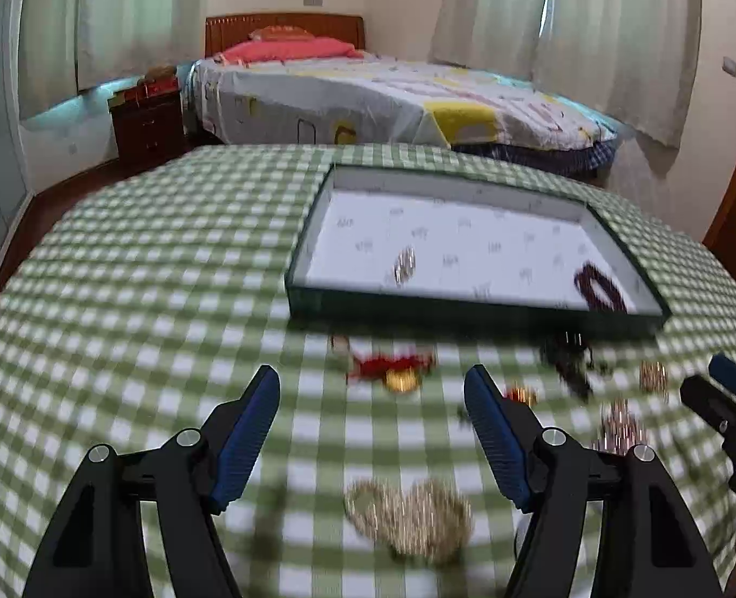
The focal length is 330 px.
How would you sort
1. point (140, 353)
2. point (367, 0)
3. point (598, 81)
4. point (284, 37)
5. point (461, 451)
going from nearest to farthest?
point (461, 451) < point (140, 353) < point (598, 81) < point (284, 37) < point (367, 0)

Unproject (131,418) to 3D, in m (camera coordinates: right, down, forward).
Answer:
(-0.145, 0.075, 0.156)

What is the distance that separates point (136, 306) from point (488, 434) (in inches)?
10.32

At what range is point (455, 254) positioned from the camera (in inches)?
11.77

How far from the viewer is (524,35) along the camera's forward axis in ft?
4.13

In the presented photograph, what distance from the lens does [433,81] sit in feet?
2.98

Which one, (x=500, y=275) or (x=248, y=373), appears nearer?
(x=248, y=373)

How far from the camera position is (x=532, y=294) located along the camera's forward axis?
0.868ft

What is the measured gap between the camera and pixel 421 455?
0.16m

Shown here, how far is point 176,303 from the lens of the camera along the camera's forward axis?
22.9cm

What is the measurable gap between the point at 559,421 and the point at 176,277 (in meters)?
0.31

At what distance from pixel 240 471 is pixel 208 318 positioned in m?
0.17

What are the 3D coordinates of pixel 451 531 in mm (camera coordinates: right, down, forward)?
(40, 116, 132)

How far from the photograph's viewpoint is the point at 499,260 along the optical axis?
29.8cm

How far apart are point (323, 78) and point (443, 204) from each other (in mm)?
614

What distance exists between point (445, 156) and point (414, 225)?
0.886 ft

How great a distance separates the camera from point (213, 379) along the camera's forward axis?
7.38 inches

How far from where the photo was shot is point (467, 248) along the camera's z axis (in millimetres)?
307

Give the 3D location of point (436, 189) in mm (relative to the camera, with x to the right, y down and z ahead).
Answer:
(79, -127, 368)

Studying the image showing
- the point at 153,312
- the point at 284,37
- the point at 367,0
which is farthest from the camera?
the point at 367,0

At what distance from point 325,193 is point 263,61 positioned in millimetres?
1834

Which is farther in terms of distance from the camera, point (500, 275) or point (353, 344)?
point (500, 275)

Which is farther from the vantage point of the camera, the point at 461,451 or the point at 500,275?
the point at 500,275
